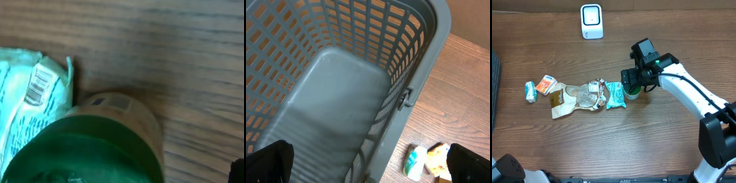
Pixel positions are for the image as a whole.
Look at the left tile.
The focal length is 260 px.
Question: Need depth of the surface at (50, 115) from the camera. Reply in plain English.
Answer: The camera sees the surface at (50, 115) at a depth of 16.6 cm.

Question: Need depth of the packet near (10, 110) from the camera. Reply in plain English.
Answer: The camera sees the packet near (10, 110) at a depth of 16.0 cm.

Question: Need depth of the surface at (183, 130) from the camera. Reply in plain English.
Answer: The camera sees the surface at (183, 130) at a depth of 17.6 cm.

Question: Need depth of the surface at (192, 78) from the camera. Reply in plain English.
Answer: The camera sees the surface at (192, 78) at a depth of 16.9 cm.

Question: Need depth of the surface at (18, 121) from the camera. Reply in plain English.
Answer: The camera sees the surface at (18, 121) at a depth of 16.5 cm.

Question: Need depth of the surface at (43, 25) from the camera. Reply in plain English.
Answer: The camera sees the surface at (43, 25) at a depth of 17.6 cm.

